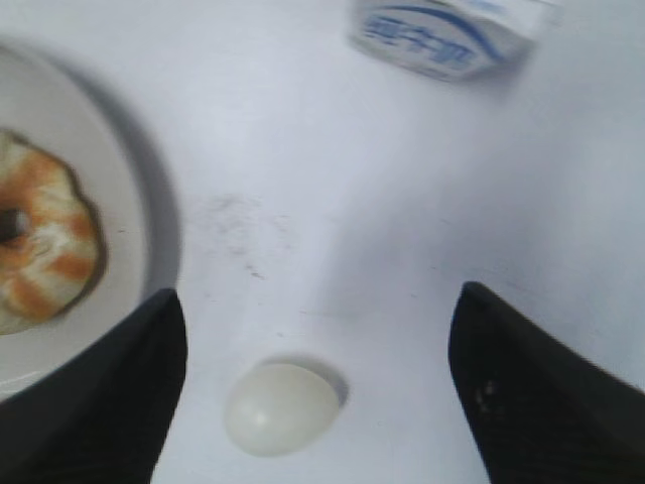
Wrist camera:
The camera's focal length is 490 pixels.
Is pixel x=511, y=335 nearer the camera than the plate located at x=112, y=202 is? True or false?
true
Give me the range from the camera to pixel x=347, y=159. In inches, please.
Close to 10.3 inches.
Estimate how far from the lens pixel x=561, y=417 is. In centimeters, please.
About 7.2 centimeters.
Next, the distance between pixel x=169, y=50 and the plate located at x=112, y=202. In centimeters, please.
Approximately 8.7 centimeters.
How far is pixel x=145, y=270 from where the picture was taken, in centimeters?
The depth is 27.7 centimeters.
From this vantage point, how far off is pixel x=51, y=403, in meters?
0.074 meters or so.
